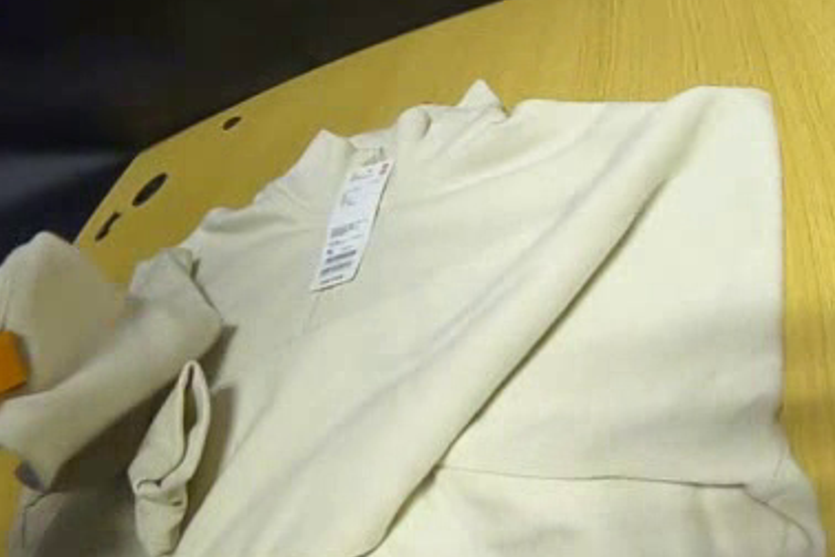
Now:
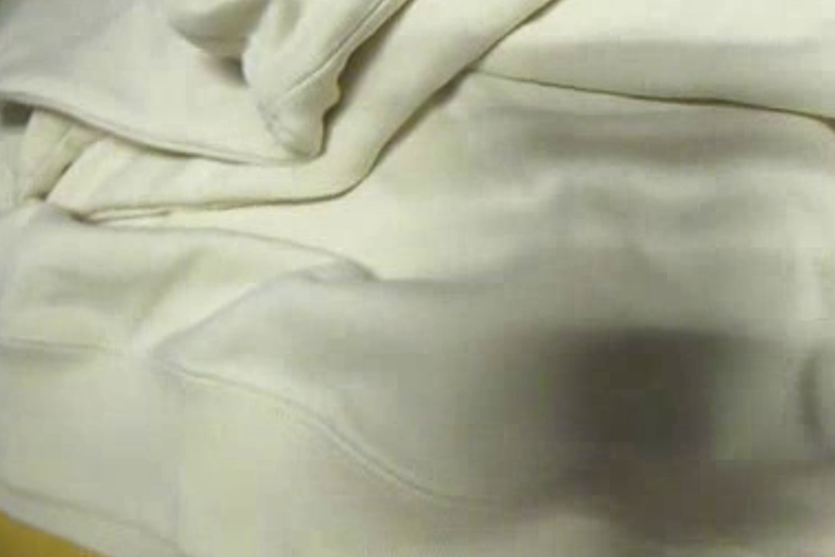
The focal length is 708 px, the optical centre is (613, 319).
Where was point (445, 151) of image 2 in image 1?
[433, 530]
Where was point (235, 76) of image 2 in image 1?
[278, 471]
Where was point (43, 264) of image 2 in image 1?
out of view
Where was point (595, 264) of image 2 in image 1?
out of view
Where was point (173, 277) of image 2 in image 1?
out of view
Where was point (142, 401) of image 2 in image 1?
out of view
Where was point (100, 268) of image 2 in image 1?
out of view
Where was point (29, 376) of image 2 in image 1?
out of view
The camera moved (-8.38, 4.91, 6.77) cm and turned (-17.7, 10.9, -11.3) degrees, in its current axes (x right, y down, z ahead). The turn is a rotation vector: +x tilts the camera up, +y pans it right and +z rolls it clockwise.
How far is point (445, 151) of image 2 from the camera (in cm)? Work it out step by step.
Same point in image 1: (433, 530)
Lens distortion: too large to triangulate
Depth by eye ≈ 19.6 cm
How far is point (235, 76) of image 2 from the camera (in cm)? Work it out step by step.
Same point in image 1: (278, 471)
Lens distortion: too large to triangulate
Depth by eye ≈ 20.3 cm
